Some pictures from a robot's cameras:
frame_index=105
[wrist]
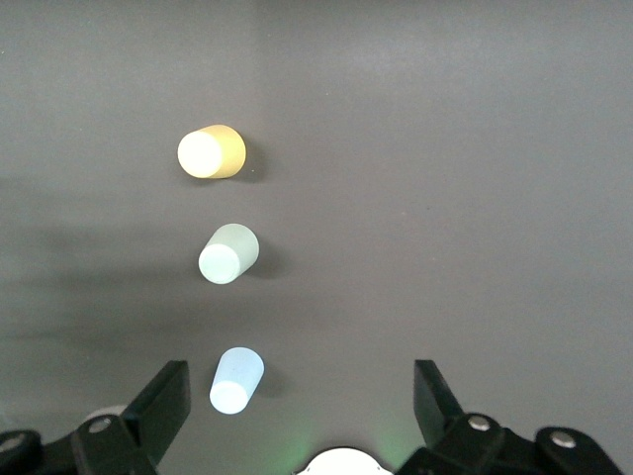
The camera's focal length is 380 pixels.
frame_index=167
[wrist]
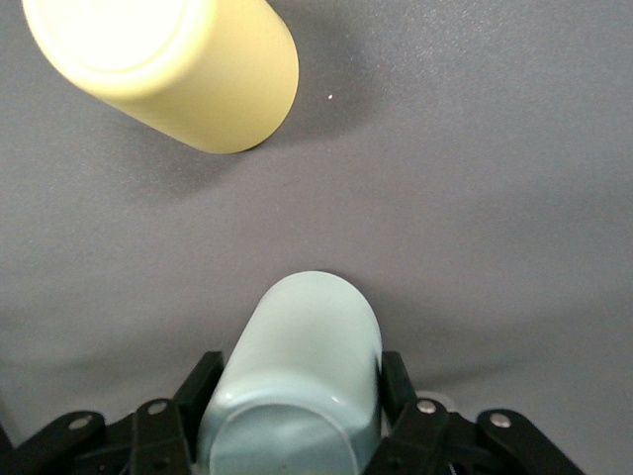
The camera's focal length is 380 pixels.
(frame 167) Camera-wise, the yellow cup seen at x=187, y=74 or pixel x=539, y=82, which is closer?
The yellow cup seen at x=187, y=74 is nearer.

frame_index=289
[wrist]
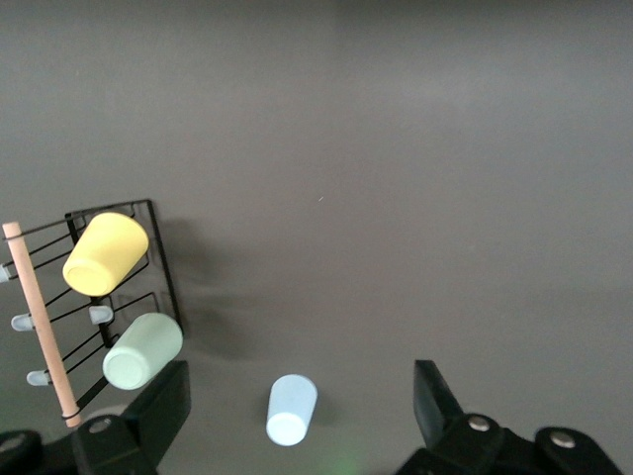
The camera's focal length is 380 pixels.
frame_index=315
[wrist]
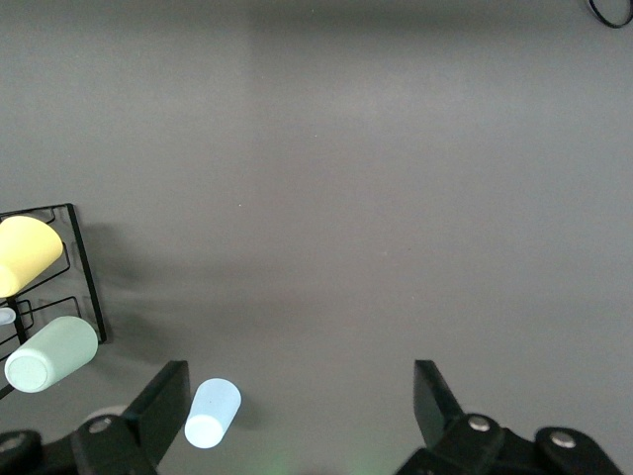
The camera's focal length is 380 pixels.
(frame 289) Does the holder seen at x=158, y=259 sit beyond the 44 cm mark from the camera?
Yep

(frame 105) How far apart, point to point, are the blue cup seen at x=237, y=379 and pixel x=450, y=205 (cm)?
Close to 40.7 cm.

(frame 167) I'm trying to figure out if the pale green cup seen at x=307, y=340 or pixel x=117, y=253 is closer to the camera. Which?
Should be the pale green cup seen at x=307, y=340.

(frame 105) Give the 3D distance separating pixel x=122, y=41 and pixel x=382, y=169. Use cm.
Approximately 40.0 cm.

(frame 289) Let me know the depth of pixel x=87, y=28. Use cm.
I'd say 50.9 cm.

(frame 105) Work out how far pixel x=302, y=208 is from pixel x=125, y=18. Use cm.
About 35.1 cm, straight-line.

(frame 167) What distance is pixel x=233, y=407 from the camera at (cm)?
It's 10.7 cm away.

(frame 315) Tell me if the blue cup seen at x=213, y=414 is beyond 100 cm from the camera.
Nope

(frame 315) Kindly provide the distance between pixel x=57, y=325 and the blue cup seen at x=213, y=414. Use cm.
Around 24.5 cm.

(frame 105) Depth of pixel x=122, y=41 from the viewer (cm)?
Estimated at 51.9 cm.

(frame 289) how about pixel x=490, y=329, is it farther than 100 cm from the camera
Nope

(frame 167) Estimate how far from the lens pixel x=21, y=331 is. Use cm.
Around 21.2 cm.

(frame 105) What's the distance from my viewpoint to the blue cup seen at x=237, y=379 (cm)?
56.7 cm.

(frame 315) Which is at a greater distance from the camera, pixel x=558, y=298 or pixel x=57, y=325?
The more distant is pixel x=558, y=298.

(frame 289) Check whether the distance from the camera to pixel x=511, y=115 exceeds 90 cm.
Nope

